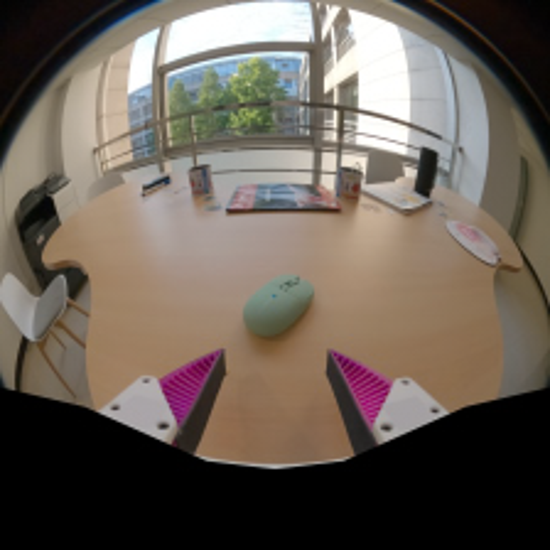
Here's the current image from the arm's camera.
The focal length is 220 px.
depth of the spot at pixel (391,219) 18.5 in.
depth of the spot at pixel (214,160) 67.6 in.
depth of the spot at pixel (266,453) 5.5 in.
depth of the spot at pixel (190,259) 13.8 in.
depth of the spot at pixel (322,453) 5.4 in.
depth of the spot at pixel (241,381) 7.7 in.
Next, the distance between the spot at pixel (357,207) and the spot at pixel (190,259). 16.6 in.
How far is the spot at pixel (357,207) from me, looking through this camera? 20.2 in.
